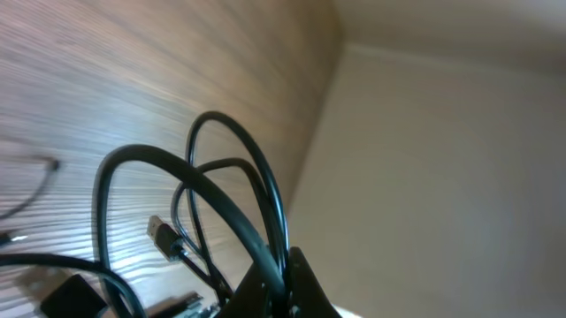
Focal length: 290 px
1. Find the depth of the spot at [240, 90].
A: 25.8 cm
B: 94.7 cm
C: 49.5 cm
D: 13.5 cm
C: 49.5 cm
2. Checking: how far is the spot at [25, 26] from the spot at [240, 90]?
A: 86.4 cm
B: 30.1 cm
C: 60.8 cm
D: 42.8 cm
B: 30.1 cm
3. What depth would a depth sensor at the camera report for the spot at [41, 138]?
A: 14.4 cm
B: 45.0 cm
C: 25.4 cm
D: 79.6 cm
C: 25.4 cm
4. Tell me the distance between the camera and the spot at [25, 26].
A: 14.2 cm
B: 22.3 cm
B: 22.3 cm
5. Checking: how far is the spot at [424, 45] from my camera right now?
A: 75.7 cm
B: 44.8 cm
C: 216.4 cm
D: 128.0 cm
A: 75.7 cm
6. I'd like the distance from the camera to the spot at [523, 260].
A: 30.4 cm
B: 70.2 cm
C: 46.2 cm
D: 20.0 cm
B: 70.2 cm
7. camera to the spot at [72, 252] distance pls
A: 31.4 cm
B: 16.8 cm
A: 31.4 cm
